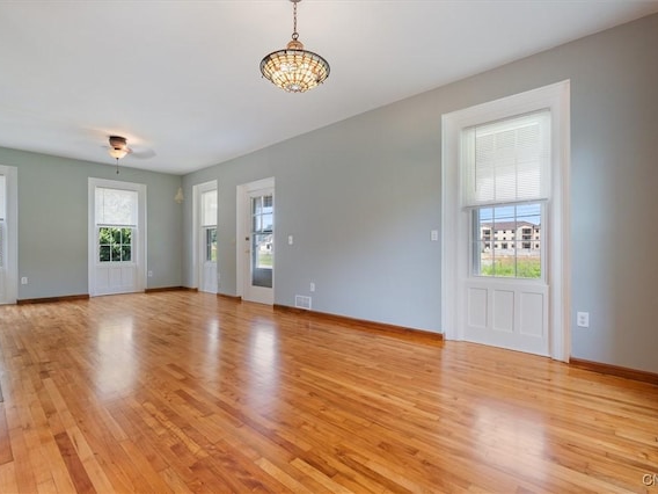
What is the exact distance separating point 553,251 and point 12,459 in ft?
13.0

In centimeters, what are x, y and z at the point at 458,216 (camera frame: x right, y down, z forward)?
(139, -33, 371)

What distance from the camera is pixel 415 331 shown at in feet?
12.7

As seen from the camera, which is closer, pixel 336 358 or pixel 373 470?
pixel 373 470

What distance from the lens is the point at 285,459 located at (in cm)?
161

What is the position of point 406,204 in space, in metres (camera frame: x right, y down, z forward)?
(0.90, -0.50, 4.01)

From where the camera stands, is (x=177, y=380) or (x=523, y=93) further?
(x=523, y=93)

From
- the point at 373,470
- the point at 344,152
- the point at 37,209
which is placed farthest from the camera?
the point at 37,209

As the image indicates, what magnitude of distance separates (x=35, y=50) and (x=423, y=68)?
3.53 m

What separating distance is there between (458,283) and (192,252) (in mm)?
6117

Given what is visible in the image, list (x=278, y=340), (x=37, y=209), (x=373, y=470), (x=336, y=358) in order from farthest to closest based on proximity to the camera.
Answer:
1. (x=37, y=209)
2. (x=278, y=340)
3. (x=336, y=358)
4. (x=373, y=470)

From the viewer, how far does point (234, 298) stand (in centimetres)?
651

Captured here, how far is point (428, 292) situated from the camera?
3805mm

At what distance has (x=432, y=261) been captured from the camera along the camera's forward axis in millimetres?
3767

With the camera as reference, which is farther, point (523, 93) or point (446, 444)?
point (523, 93)

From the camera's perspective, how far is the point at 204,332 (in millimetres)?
4005

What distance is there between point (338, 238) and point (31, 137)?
5.11 metres

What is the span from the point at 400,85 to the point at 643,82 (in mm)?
2000

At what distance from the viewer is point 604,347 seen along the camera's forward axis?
2.82 metres

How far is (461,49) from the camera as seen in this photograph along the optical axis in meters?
3.03

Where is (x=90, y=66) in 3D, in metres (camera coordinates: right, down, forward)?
(-2.28, -1.73, 3.18)

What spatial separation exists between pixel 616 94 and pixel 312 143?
3.49 meters

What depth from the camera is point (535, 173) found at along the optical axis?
3250 millimetres
